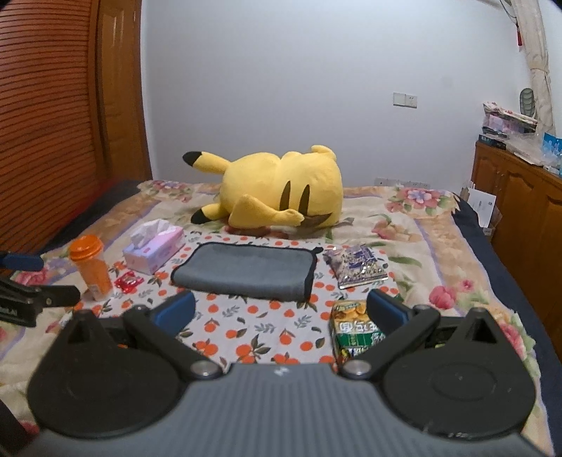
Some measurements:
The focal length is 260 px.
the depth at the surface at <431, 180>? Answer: 167.3 cm
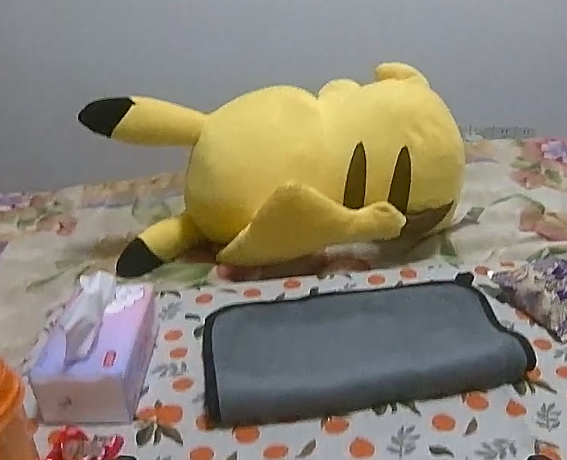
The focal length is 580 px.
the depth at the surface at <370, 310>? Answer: 61.7 cm
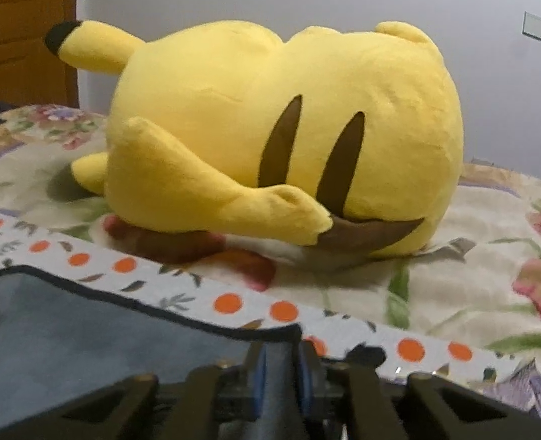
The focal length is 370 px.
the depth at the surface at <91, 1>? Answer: 144.7 cm
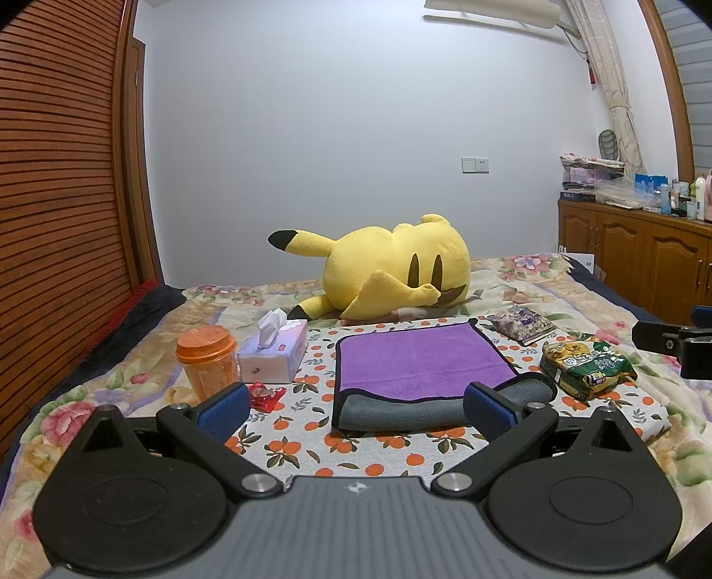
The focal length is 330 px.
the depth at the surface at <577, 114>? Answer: 161.3 cm
